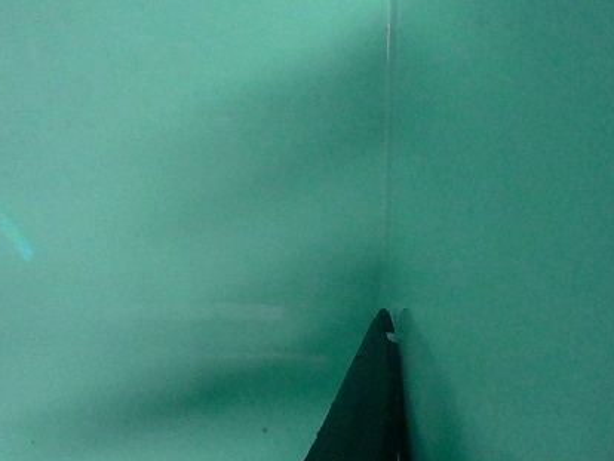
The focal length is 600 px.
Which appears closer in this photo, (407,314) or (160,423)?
(407,314)

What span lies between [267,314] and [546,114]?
9.1 cm

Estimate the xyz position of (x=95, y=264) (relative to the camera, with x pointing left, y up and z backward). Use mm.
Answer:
(45, -7, -131)

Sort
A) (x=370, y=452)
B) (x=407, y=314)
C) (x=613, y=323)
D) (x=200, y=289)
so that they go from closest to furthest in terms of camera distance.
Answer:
(x=613, y=323)
(x=370, y=452)
(x=407, y=314)
(x=200, y=289)

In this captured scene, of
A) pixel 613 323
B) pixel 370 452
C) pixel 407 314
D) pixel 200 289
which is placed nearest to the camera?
pixel 613 323

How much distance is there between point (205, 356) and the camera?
0.447 ft

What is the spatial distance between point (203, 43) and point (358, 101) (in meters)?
0.030

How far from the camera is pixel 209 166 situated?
0.117 m

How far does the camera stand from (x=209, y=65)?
11.0 centimetres

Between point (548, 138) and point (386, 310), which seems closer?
point (548, 138)

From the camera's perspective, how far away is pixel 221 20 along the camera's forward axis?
106 millimetres

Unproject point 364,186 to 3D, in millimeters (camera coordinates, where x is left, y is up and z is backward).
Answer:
(-11, 9, -116)

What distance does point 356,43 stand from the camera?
10.6cm

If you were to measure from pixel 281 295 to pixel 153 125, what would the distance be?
0.145 feet

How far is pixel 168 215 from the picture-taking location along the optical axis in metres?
0.123

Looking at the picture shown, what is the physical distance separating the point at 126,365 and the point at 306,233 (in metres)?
0.053

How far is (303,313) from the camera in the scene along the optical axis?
13.0cm

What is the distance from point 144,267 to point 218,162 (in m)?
0.031

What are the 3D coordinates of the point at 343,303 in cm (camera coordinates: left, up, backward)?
(-0.8, -1.5, -12.8)

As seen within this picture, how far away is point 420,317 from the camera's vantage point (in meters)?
0.086

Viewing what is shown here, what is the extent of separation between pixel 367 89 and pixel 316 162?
0.056ft

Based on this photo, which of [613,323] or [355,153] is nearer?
[613,323]

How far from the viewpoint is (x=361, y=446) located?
0.069 metres
